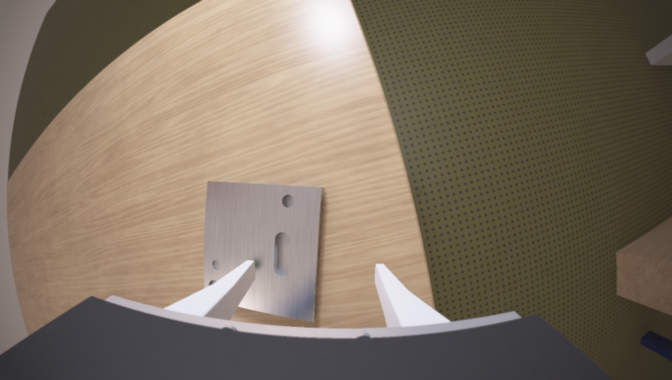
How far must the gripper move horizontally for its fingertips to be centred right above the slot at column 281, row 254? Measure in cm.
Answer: 6 cm
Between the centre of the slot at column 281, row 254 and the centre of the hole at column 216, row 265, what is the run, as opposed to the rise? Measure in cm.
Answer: 8 cm
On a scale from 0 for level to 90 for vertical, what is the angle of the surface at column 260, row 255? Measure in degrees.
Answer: 0°
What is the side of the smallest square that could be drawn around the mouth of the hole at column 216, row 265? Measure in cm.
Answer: 1 cm
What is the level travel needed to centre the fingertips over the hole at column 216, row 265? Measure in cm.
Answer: 14 cm
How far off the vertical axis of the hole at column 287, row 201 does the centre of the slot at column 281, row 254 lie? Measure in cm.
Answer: 5 cm
